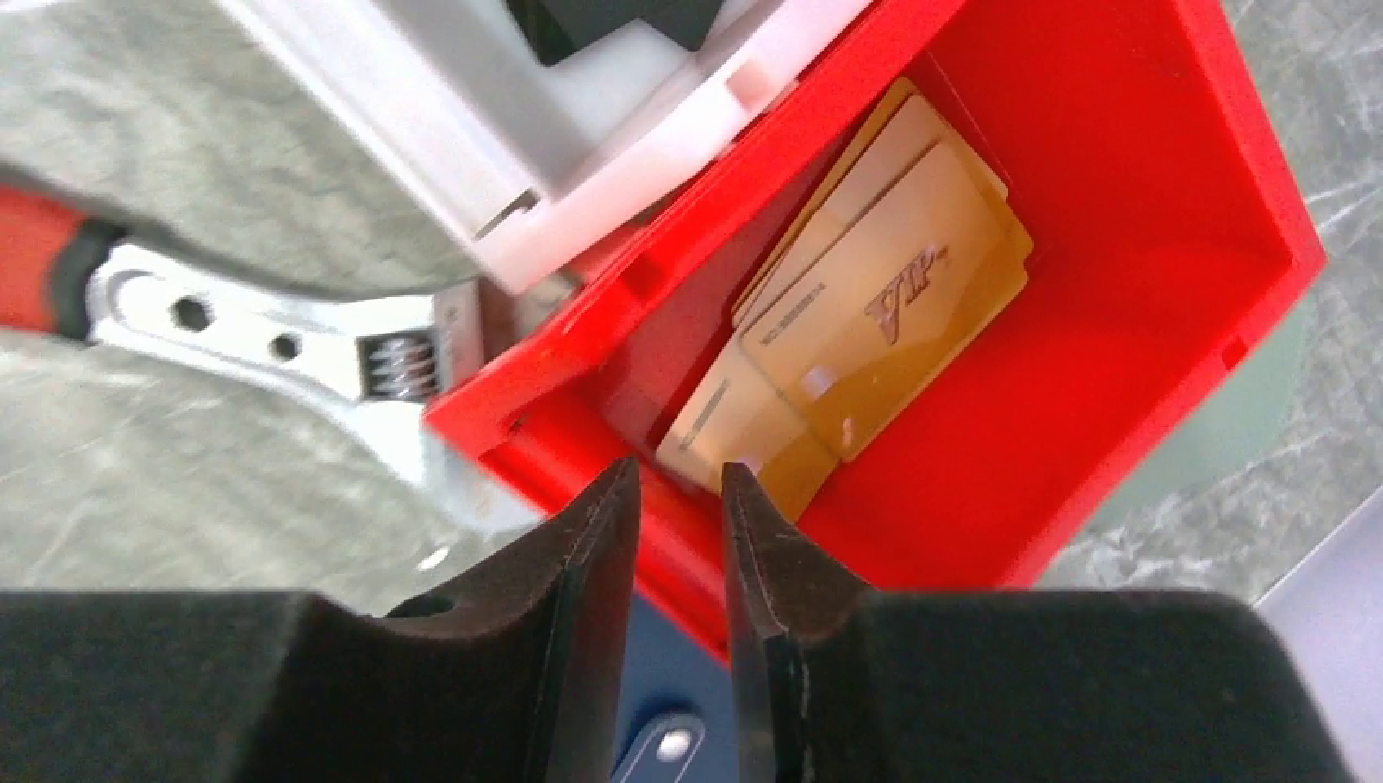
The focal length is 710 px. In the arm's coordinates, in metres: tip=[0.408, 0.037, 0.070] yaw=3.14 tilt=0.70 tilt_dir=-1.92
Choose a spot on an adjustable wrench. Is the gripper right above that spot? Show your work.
Adjustable wrench: at (279, 335)
Where the gripper would land: (628, 409)
Gap right in the image ≈ -0.086 m
Gap up in the image ≈ 0.027 m
Image right, in the arm's axes = (cos(yaw), sin(yaw)) = (cos(3.14), sin(3.14)) = (-1.000, 0.002)
Image up, in the arm's axes = (-sin(yaw), cos(yaw)) = (-0.002, -1.000)
Move = gap right × image right + gap up × image up = -0.086 × (-1.000, 0.002) + 0.027 × (-0.002, -1.000) = (0.086, -0.027) m
Target = tip + move = (0.408, 0.037) + (0.086, -0.027) = (0.494, 0.010) m
Distance to move = √(0.086² + (-0.027)²) = 0.090 m
Lined up (within 0.02 m)? 0.090 ≥ 0.02, so no
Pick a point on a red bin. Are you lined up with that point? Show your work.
Red bin: at (1142, 245)
Where the gripper would land: (628, 409)
Gap right in the image ≈ 0.138 m
Gap up in the image ≈ 0.047 m
Image right, in the arm's axes = (cos(yaw), sin(yaw)) = (cos(3.14), sin(3.14)) = (-1.000, 0.002)
Image up, in the arm's axes = (-sin(yaw), cos(yaw)) = (-0.002, -1.000)
Move = gap right × image right + gap up × image up = 0.138 × (-1.000, 0.002) + 0.047 × (-0.002, -1.000) = (-0.138, -0.047) m
Target = tip + move = (0.408, 0.037) + (-0.138, -0.047) = (0.270, -0.010) m
Distance to move = √((-0.138)² + (-0.047)²) = 0.146 m
Lined up (within 0.02 m)? 0.146 ≥ 0.02, so no
